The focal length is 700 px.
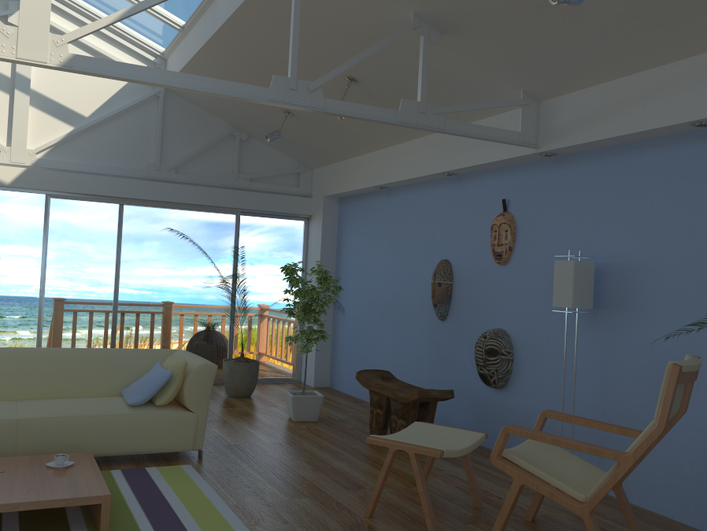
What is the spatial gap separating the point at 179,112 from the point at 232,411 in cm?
342

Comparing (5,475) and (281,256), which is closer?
(5,475)

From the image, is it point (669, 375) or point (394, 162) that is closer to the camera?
point (669, 375)

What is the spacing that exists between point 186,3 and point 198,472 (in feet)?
13.5

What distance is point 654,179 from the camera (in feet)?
13.8

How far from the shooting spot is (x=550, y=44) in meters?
4.17

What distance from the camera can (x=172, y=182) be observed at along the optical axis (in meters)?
7.68

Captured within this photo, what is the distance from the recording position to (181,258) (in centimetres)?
770

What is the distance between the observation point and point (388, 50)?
498 centimetres

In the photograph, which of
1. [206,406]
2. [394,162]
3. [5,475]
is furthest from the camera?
[394,162]

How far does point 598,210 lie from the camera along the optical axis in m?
4.58

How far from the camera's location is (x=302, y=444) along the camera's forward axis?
17.2ft

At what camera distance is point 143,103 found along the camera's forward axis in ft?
24.7

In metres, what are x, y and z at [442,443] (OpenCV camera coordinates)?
(0.48, 0.97, 3.81)

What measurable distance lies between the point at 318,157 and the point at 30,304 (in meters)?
7.88

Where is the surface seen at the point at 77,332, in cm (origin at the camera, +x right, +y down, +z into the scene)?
(-287, 70, 722)

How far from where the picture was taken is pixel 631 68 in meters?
4.10

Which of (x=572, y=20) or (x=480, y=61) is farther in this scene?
(x=480, y=61)

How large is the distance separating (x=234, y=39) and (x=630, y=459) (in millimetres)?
4443

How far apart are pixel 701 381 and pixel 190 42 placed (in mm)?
5176

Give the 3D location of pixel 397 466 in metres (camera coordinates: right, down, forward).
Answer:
(0.30, 1.37, 4.79)

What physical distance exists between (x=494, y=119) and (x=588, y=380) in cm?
205

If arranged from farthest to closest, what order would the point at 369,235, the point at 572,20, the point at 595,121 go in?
the point at 369,235, the point at 595,121, the point at 572,20
